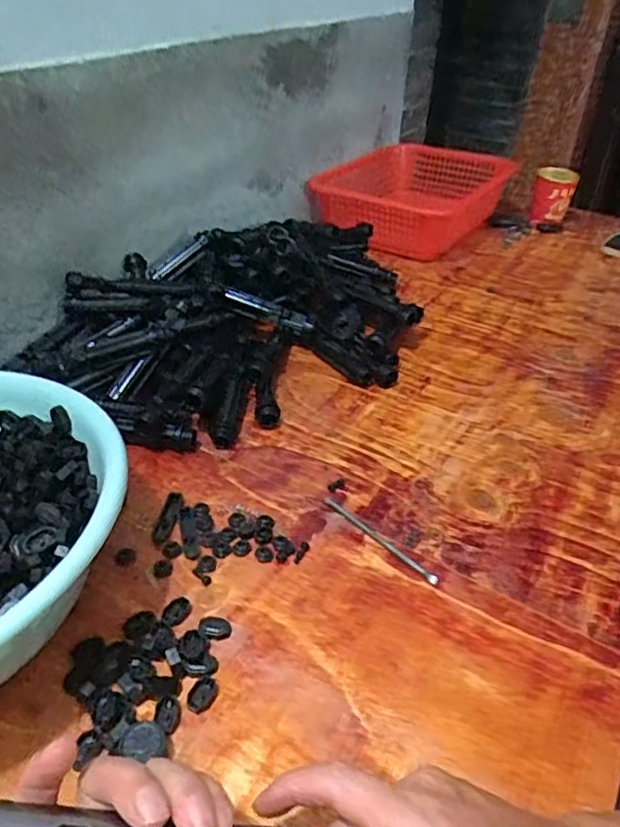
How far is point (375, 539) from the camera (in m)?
0.490
